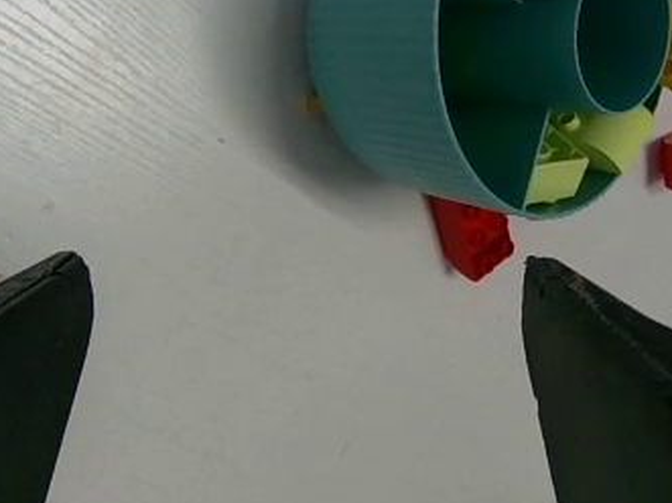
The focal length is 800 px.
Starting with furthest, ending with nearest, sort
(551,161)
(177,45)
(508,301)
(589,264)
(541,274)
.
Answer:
(589,264)
(508,301)
(551,161)
(177,45)
(541,274)

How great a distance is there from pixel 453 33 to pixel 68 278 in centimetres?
21.4

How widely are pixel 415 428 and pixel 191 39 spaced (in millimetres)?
242

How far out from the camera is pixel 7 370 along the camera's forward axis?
0.113 meters

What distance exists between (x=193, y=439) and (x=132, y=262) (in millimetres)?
86

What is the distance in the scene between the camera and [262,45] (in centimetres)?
32.8

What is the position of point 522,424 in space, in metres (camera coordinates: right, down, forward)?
(0.115, 0.106, 0.500)

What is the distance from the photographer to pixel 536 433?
0.512m

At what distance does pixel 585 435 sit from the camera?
0.113 meters

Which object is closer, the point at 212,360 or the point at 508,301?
the point at 212,360

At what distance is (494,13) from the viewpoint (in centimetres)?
28.9

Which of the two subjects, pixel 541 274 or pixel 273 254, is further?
pixel 273 254

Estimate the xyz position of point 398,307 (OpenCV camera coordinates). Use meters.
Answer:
(0.032, 0.028, 0.411)

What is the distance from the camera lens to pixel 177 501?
0.352 m

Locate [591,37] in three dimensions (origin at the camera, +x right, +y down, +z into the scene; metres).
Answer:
(0.105, -0.088, 0.320)

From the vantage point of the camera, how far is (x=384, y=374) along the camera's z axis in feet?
1.359

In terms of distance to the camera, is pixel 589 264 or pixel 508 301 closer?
pixel 508 301

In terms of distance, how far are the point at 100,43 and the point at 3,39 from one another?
0.035 m

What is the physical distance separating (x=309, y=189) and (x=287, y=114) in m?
0.037

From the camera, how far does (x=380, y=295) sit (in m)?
0.401

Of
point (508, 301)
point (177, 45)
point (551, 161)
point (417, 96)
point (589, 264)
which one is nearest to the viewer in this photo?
point (417, 96)

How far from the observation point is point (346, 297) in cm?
38.7

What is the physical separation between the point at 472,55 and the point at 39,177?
168 mm
